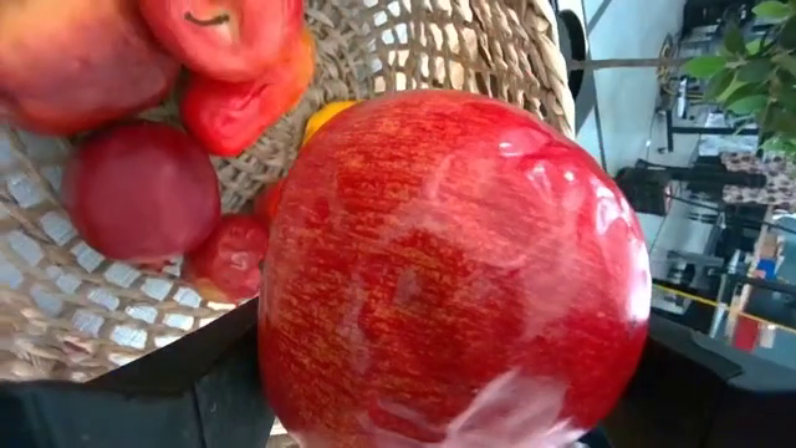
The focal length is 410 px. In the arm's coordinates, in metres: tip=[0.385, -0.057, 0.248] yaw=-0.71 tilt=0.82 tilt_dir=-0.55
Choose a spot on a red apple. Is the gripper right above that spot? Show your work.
Red apple: pixel (454, 266)
Spot straight below the gripper: (188, 207)
Offset right in the image ≈ -0.034 m (as if seen from straight overhead; perspective puts the point's pixel right of the landing spot)
Offset up in the image ≈ 0.024 m (as if seen from straight overhead; perspective puts the point's pixel below the landing spot)
Image right, in the arm's axes = (cos(yaw), sin(yaw)) = (cos(-0.71), sin(-0.71)) = (0.758, -0.652)
Image up, in the arm's axes = (-sin(yaw), cos(yaw)) = (0.652, 0.758)
Move = offset right × image right + offset up × image up = -0.034 × (0.758, -0.652) + 0.024 × (0.652, 0.758) = (-0.010, 0.040) m
New position = tip + move = (0.385, -0.057) + (-0.010, 0.040) = (0.375, -0.017) m
Length of the move = √((-0.010)² + 0.040²) = 0.041 m
Lined up (within 0.02 m)? 0.041 ≥ 0.02, so no
